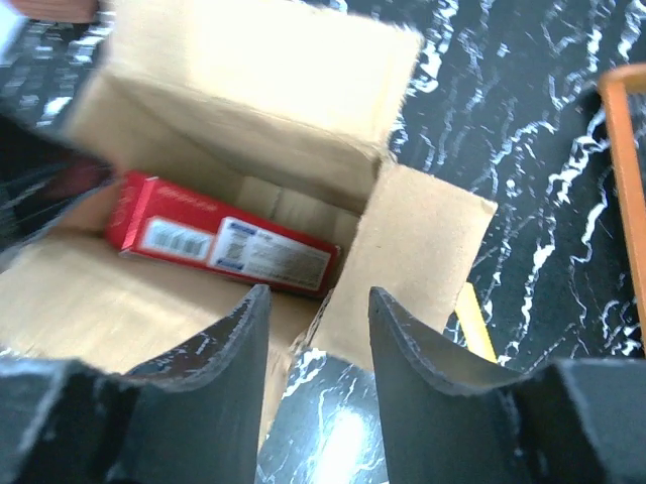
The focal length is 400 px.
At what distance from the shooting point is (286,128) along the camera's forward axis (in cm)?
21.3

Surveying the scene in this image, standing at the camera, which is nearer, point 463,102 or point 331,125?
point 331,125

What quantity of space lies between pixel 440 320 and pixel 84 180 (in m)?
0.20

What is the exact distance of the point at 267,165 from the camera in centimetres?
31.3

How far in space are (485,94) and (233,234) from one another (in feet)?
1.13

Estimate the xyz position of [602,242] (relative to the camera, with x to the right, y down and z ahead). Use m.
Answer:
(0.292, -0.004, 0.416)

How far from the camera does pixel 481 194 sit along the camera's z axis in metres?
0.43

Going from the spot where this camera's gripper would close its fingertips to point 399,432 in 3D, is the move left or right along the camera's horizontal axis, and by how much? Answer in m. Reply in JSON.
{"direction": "right", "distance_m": 0.019}

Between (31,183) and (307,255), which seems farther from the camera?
(307,255)

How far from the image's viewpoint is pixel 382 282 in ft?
0.62

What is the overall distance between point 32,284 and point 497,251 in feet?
1.31

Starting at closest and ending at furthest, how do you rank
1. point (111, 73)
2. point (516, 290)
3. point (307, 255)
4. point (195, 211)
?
point (111, 73)
point (195, 211)
point (307, 255)
point (516, 290)

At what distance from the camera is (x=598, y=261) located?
1.353 ft

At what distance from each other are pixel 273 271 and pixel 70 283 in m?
0.15

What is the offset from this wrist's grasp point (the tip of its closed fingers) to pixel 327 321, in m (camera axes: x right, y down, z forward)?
(0.002, 0.016, 0.040)

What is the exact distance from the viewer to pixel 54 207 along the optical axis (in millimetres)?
199

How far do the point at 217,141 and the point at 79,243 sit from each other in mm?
114

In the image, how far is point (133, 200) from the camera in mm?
236

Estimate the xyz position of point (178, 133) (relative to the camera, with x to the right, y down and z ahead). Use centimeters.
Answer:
(-10.6, -8.1, 28.2)

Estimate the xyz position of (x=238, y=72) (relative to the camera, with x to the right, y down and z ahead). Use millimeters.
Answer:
(-45, -89, 201)

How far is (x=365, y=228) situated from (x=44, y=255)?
168 millimetres

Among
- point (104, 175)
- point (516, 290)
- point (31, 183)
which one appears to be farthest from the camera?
point (516, 290)

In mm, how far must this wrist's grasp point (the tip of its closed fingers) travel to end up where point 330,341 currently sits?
45

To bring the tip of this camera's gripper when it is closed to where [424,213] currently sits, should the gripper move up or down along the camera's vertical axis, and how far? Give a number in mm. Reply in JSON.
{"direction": "up", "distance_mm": 35}

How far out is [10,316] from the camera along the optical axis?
19.0 cm

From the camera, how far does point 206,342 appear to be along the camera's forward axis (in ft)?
0.30

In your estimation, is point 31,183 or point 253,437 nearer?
point 253,437
